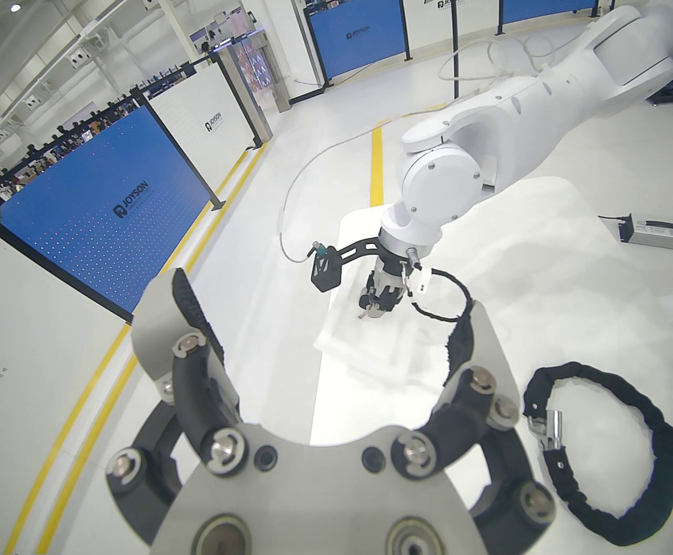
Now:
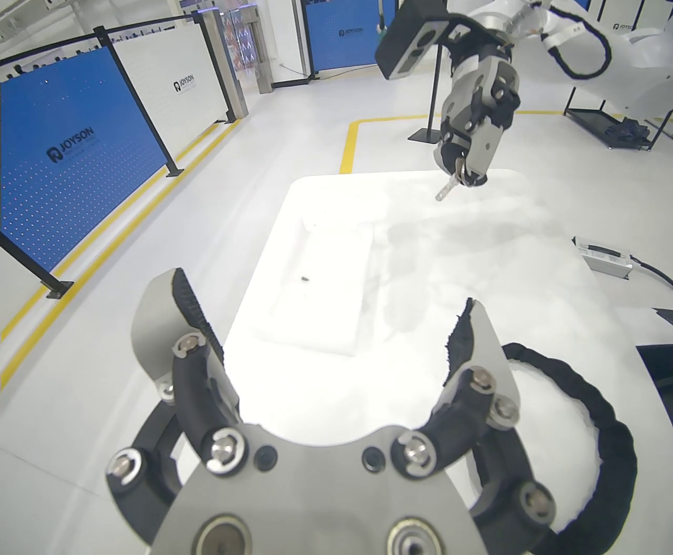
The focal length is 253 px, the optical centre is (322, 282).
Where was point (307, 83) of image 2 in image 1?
[323, 92]
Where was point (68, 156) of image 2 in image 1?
[131, 210]
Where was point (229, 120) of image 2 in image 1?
[256, 145]
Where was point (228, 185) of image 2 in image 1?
[268, 210]
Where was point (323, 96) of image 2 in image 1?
[340, 103]
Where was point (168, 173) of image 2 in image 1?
[213, 207]
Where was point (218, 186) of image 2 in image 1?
[259, 212]
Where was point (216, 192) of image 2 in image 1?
[259, 219]
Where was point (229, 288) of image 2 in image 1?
[287, 309]
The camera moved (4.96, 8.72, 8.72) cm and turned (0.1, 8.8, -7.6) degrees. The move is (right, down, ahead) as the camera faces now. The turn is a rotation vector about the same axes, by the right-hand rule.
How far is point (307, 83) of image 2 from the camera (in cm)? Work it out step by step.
Match in image 1: (323, 92)
Lens distortion: small
With the camera's turn undone = (323, 92) rotated by (-0.1, -8.8, 7.6) degrees = (309, 91)
Parallax in y = 91 − 83 = 8 px, too small to triangulate
Estimated depth ≈ 427.5 cm
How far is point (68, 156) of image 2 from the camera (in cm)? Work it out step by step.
Match in image 1: (131, 210)
Lens distortion: too large to triangulate
Estimated depth ≈ 161.3 cm
